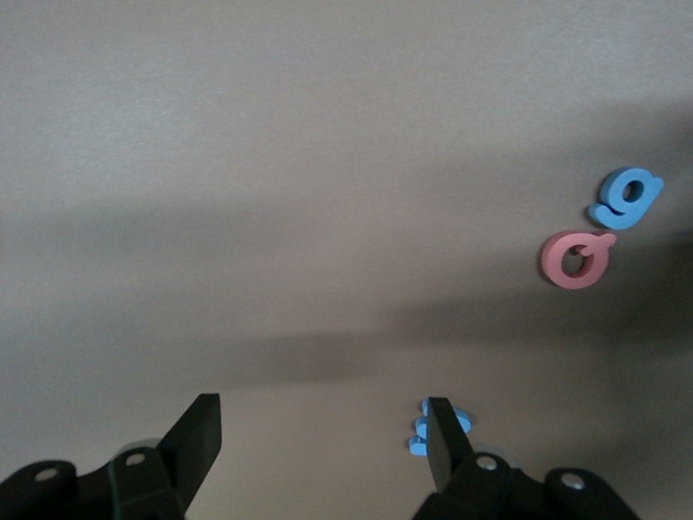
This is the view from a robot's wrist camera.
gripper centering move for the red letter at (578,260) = right: 13.9 cm, up: 5.8 cm
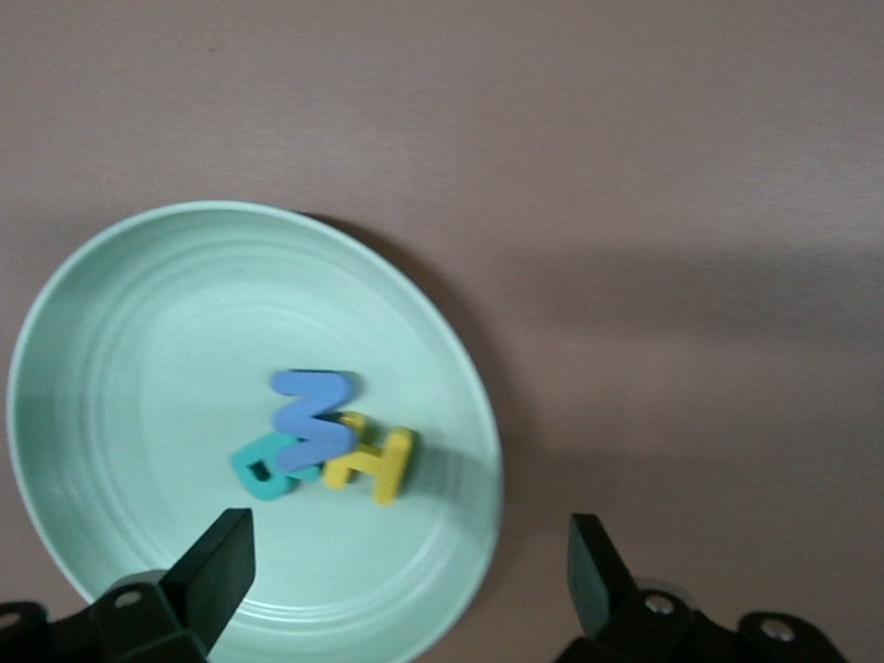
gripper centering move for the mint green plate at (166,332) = left: 10.6 cm, up: 5.9 cm
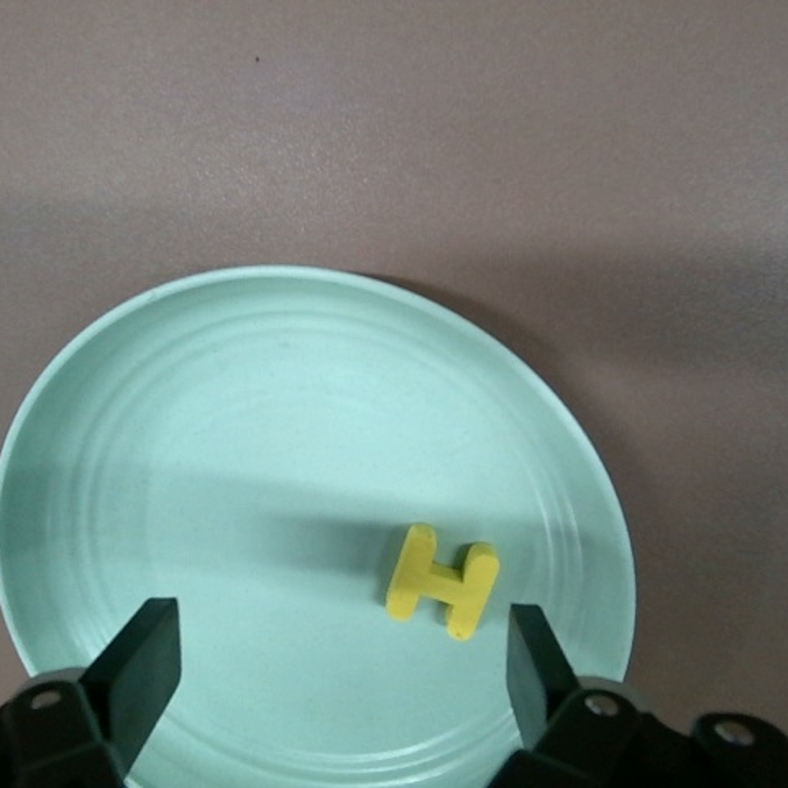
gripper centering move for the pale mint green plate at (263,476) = left: 3.0 cm, up: 3.3 cm
